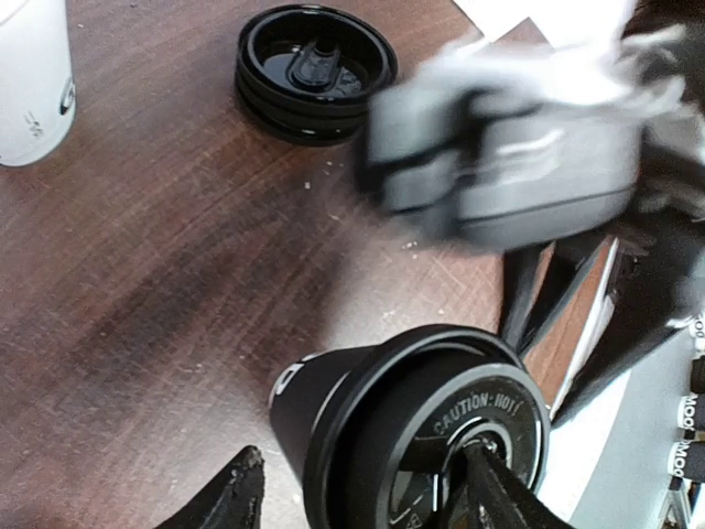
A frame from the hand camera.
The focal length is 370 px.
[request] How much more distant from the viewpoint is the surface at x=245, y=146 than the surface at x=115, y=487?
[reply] 58 millimeters.
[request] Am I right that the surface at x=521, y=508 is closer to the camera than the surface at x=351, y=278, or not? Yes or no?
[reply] Yes.
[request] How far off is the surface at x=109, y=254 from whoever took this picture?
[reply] 157 millimeters.
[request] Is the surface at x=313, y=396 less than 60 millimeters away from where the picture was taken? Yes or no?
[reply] No.
